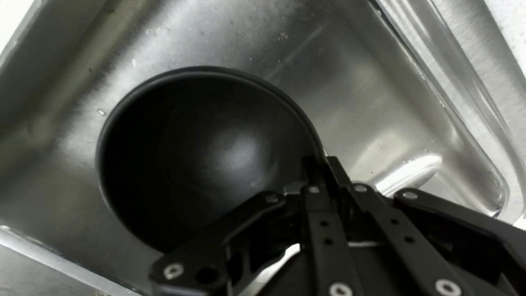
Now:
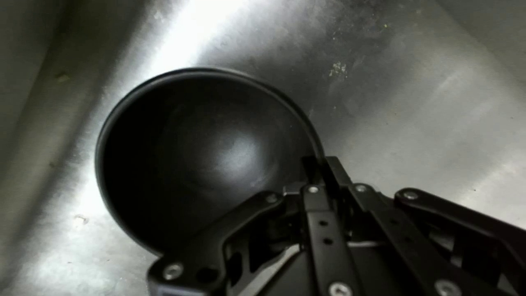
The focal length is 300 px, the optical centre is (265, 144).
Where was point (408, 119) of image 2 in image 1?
[321, 75]
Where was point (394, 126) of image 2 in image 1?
[313, 78]
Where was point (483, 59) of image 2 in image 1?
[366, 44]
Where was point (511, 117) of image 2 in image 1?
[379, 82]
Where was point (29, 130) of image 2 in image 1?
[83, 43]
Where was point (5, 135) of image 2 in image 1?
[72, 44]
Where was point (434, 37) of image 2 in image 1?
[340, 26]
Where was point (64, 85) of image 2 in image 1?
[111, 18]
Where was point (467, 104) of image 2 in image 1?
[355, 70]
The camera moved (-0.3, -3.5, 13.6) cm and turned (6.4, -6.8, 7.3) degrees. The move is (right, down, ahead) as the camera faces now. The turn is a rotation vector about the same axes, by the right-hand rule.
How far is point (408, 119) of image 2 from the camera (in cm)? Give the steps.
Match in image 1: (321, 75)
Lens distortion: small
With the camera's turn undone = (321, 75) rotated by (-6.4, 6.8, -7.3) degrees = (350, 99)
Disparity in x = 350 − 408 = -58 px
Pixels from centre = 350 − 265 = 85 px
Depth = (focal length × move right − pixels from centre × move ahead) / disparity = (300 × (-0.3) − 85 × 13.6) / (-58) = (-90 − 1156) / (-58) = -1246 / (-58) = 21.5 cm
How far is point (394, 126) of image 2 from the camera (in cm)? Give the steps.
Match in image 1: (313, 78)
Lens distortion: small
With the camera's turn undone = (313, 78) rotated by (-6.4, 6.8, -7.3) degrees = (342, 103)
Disparity in x = 342 − 394 = -52 px
Pixels from centre = 342 − 265 = 77 px
Depth = (focal length × move right − pixels from centre × move ahead) / disparity = (300 × (-0.3) − 77 × 13.6) / (-52) = (-90 − 1047.2) / (-52) = -1137.2 / (-52) = 21.9 cm
